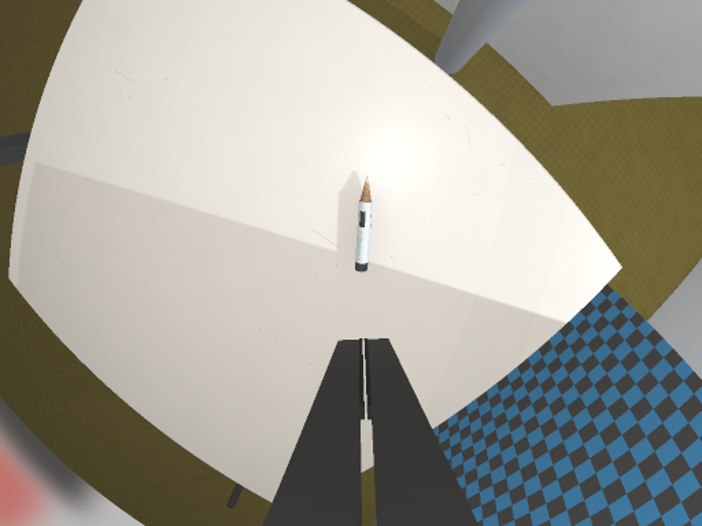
what is distance of the marker at (364, 229) to the camera
(A) 57.2 centimetres (B) 35.1 centimetres
=> B
Give me the depth of the point at (320, 307).
(A) 73.1 centimetres (B) 131.6 centimetres (C) 236.7 centimetres (D) 40.6 centimetres
=> D
How far does the point at (244, 406) lie from the point of view of this shot?
(A) 26.3 centimetres (B) 49.0 centimetres (C) 14.1 centimetres (D) 91.3 centimetres
=> B
